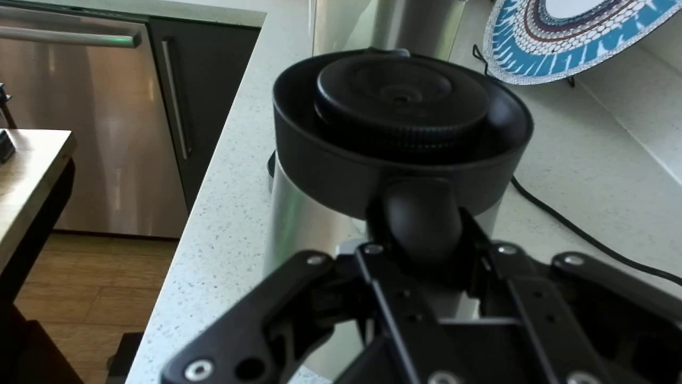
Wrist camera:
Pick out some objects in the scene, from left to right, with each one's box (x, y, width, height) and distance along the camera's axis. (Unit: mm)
- stainless steel dishwasher: [0, 6, 188, 231], 957 mm
- wooden top table: [0, 130, 76, 145], 568 mm
- dark gray cabinet: [149, 17, 110, 193], 953 mm
- blue decorative plate: [483, 0, 199, 85], 713 mm

